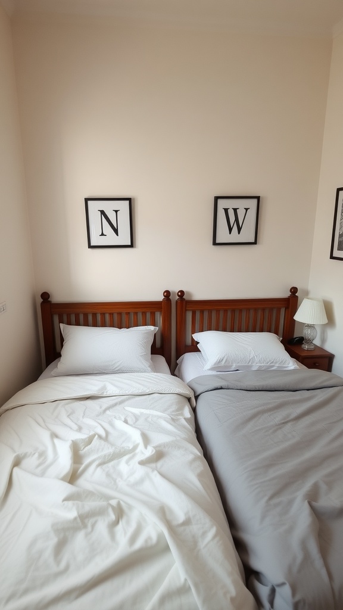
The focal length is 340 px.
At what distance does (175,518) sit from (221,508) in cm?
22

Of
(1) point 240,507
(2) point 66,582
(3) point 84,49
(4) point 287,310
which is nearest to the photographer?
(2) point 66,582

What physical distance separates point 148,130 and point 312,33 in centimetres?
129

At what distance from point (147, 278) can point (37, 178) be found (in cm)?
102

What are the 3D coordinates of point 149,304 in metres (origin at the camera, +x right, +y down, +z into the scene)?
(-0.17, -0.01, 2.52)

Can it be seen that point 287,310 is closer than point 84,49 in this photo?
No

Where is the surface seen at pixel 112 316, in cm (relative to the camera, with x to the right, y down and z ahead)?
(-44, 8, 253)

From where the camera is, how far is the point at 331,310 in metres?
2.47

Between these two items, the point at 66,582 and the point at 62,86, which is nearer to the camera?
the point at 66,582

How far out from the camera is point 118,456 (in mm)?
1381

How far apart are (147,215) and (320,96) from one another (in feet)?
4.95

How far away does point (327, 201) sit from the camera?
249cm

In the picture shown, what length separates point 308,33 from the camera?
90.7 inches

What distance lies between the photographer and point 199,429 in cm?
175

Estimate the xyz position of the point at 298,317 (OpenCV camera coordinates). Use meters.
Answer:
(0.93, 0.09, 2.49)

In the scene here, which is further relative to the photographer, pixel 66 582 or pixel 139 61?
pixel 139 61

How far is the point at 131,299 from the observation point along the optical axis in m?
2.55

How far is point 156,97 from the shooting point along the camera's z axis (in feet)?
7.55

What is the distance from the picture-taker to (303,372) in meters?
2.11

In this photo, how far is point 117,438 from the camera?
1.51 meters

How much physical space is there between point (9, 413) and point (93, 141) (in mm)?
1789

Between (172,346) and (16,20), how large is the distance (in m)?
2.37

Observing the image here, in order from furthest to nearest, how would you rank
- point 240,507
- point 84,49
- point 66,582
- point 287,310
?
point 287,310 → point 84,49 → point 240,507 → point 66,582
